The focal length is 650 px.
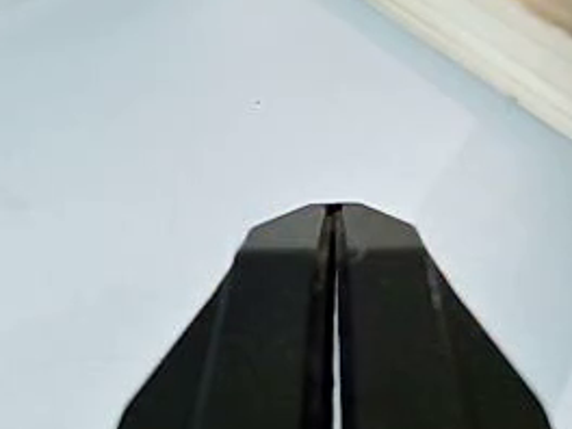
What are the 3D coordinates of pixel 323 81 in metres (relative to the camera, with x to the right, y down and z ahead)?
(0.010, -0.034, 0.165)

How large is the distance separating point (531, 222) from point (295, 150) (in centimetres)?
5.6

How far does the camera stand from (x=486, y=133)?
14.7cm

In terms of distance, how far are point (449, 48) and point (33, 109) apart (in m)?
0.112

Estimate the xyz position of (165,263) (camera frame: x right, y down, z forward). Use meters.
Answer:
(-0.026, 0.011, 0.148)

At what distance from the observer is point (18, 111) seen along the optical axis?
0.182 m

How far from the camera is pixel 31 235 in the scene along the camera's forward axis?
0.525 ft

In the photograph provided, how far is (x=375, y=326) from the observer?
68mm

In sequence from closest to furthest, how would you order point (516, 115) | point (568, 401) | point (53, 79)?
point (568, 401), point (516, 115), point (53, 79)

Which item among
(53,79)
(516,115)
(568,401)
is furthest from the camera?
(53,79)

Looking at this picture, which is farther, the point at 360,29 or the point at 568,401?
the point at 360,29

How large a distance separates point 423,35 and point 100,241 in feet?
0.308

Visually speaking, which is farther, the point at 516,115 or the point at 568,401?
the point at 516,115

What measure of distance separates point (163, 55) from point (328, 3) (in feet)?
0.158

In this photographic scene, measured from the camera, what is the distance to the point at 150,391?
0.215 feet

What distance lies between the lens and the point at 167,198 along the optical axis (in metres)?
0.157

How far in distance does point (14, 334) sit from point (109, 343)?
2.3cm

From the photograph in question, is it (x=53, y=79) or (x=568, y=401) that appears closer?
(x=568, y=401)

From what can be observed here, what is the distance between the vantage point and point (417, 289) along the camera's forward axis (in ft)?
0.235

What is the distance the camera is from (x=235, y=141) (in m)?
0.161

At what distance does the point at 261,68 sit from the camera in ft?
0.564

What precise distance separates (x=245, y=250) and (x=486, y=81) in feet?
0.322

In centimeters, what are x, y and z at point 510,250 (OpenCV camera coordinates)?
(4.6, 0.7, 13.2)
